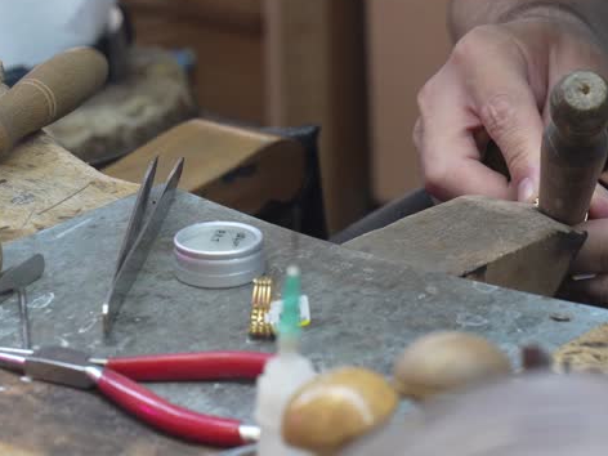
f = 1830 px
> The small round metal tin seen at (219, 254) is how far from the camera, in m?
About 0.867 metres from the camera.
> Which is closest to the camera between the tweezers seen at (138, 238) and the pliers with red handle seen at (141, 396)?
The pliers with red handle is in front.
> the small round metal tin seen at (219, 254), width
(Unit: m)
0.042 metres wide.
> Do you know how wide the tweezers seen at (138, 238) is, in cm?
It's about 1.3 centimetres across.
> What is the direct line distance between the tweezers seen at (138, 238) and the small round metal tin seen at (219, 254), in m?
Straight line: 0.053 metres.
